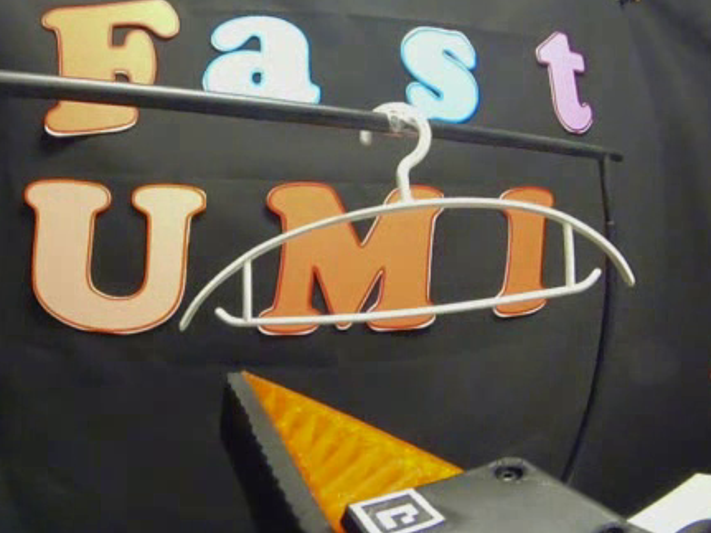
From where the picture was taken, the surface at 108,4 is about 856 millimetres away.
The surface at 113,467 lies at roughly 918 millimetres from the camera.
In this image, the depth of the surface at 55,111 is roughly 787 millimetres.
